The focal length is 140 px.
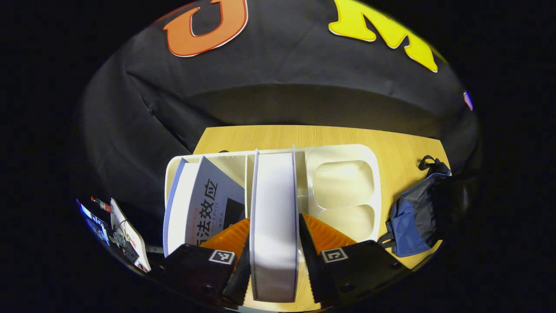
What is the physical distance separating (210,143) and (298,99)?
1.165 ft

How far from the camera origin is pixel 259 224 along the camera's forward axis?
0.332 ft

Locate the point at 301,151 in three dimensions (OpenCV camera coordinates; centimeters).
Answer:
(3.2, -1.0, 18.2)

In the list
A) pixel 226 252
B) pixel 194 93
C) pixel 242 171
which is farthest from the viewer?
pixel 194 93

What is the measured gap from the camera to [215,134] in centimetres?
49.3

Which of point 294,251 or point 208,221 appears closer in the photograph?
point 294,251

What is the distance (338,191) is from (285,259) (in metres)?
0.126

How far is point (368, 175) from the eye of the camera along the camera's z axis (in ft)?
0.544

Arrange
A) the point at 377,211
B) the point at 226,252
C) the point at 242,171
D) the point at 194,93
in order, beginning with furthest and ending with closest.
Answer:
the point at 194,93 → the point at 242,171 → the point at 377,211 → the point at 226,252

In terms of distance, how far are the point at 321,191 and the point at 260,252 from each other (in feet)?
0.395

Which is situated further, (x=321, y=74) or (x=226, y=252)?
(x=321, y=74)

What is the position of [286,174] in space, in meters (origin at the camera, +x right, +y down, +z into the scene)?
(0.007, 0.015, 0.117)

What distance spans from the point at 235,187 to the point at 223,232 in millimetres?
88

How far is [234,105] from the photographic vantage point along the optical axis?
15.48 inches

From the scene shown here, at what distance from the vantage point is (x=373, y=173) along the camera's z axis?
0.515 ft

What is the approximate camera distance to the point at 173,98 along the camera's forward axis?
365mm

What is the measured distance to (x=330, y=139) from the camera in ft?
1.313

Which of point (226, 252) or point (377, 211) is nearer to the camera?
point (226, 252)

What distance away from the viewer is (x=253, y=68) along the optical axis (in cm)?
27.4

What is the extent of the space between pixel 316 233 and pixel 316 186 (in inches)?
3.58

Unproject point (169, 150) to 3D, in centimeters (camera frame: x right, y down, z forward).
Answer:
(-56.7, -4.7, 56.0)

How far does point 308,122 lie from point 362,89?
0.222 metres

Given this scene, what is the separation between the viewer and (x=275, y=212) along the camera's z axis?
0.104 metres
